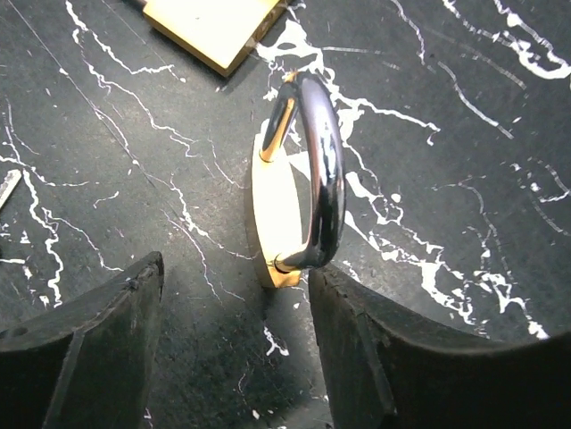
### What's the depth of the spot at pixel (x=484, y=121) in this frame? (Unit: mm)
211

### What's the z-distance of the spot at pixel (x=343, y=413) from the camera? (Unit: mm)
99

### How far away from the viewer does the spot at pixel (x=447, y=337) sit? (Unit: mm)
78

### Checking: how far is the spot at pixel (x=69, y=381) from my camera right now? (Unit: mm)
60

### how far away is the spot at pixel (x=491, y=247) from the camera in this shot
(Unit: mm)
200

